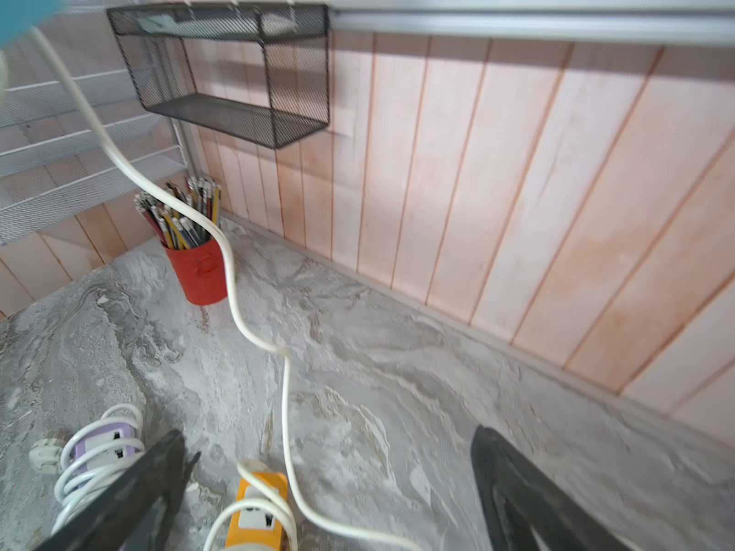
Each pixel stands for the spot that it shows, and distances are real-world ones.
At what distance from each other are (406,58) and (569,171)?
231mm

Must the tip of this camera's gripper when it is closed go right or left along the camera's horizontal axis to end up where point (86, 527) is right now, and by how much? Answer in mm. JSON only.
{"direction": "left", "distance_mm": 42}

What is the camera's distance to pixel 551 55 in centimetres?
33.4

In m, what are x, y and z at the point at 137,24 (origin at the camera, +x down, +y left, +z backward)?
(-0.335, 0.329, -0.401)

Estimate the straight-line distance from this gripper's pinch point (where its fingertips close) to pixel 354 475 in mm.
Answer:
305

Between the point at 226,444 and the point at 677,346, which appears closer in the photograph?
the point at 226,444

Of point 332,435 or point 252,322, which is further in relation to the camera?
point 252,322

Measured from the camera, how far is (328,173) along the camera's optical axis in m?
0.557

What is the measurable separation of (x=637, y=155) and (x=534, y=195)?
9.5 centimetres

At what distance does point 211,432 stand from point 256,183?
1.633 ft

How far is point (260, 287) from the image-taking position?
56.0 centimetres

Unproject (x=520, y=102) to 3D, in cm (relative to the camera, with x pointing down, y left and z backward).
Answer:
(-18.3, -17.0, -36.7)

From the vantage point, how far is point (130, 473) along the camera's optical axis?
67 millimetres

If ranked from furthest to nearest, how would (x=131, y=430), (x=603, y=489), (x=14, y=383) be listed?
(x=14, y=383), (x=603, y=489), (x=131, y=430)

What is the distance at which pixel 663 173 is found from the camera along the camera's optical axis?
335 millimetres

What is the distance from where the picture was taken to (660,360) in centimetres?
41.6

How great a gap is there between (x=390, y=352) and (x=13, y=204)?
24.58 inches

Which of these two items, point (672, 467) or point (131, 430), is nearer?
point (131, 430)

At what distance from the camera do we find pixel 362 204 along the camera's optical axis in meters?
0.552

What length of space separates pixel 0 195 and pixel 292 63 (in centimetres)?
48.5

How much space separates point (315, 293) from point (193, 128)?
1.528 feet

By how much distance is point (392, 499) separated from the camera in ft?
1.117

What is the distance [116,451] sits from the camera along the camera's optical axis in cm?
30.7

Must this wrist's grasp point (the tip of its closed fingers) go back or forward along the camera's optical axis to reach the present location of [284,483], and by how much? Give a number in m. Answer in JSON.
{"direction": "forward", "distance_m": 0.221}

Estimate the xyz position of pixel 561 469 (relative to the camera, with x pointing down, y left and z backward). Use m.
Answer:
(0.204, -0.215, -0.375)

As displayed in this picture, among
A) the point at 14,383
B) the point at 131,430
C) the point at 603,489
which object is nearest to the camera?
the point at 131,430

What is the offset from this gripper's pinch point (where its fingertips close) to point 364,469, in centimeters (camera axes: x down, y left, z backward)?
(15.9, -0.4, -26.4)
